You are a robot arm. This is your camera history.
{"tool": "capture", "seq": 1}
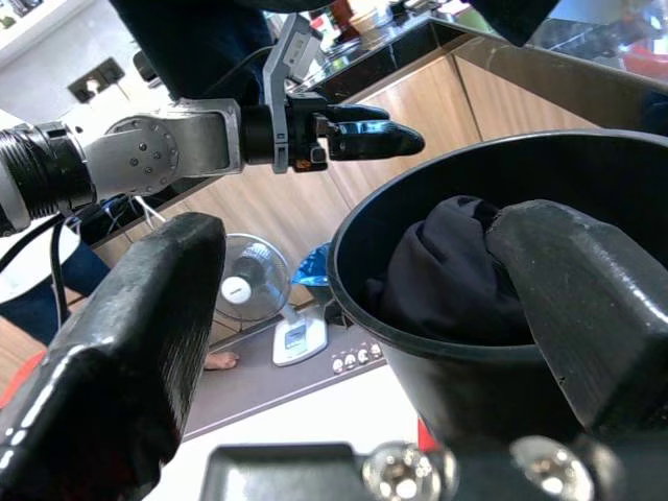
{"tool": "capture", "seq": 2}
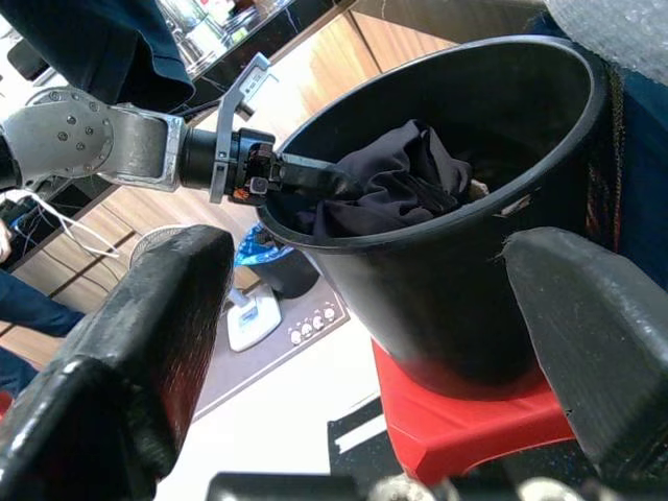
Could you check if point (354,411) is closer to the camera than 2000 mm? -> yes
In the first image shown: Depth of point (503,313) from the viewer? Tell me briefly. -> The depth of point (503,313) is 300 mm.
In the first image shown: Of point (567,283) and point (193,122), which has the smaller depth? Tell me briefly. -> In the depth comparison of point (567,283) and point (193,122), the closer one is point (567,283).
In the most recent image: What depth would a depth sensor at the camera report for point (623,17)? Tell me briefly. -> Point (623,17) sits 226 mm from the camera.
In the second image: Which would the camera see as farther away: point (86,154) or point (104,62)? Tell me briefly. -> Between point (86,154) and point (104,62), the object deeper in the scene is point (104,62).
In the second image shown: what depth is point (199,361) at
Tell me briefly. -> The distance between the lens and point (199,361) is 77 mm.
